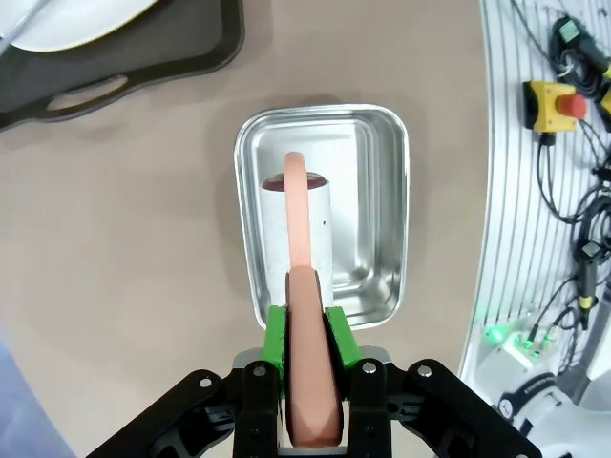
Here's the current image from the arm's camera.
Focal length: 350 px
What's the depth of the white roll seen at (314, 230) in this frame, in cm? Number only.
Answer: 19.1
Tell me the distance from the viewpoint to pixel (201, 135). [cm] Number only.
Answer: 27.7
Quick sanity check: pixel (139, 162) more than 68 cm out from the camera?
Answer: No.
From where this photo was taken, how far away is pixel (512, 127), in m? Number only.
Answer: 0.461
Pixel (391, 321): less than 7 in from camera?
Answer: No.
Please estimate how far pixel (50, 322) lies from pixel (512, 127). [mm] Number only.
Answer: 691
